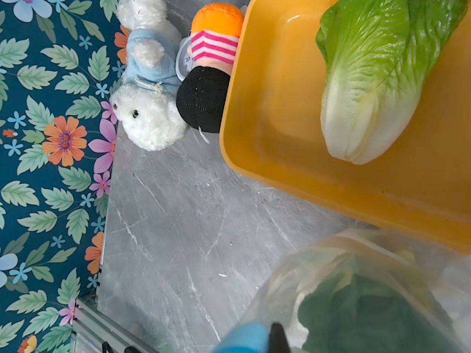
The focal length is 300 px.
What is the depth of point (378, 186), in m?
0.370
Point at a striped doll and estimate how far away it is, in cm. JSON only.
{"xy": [217, 25], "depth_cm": 40.7}
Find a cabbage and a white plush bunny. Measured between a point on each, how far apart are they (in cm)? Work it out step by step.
Cabbage: at (386, 31), depth ≈ 28.4 cm
White plush bunny: at (145, 97), depth ≈ 49.9 cm
Offset across the image ≈ 30.4 cm
Depth offset = 49.9 - 28.4 = 21.5 cm
Straight-line distance = √(offset across the image² + depth offset²) = √(30.4² + 21.5²) = 37.2 cm
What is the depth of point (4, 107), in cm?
58.2
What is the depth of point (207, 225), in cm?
52.2
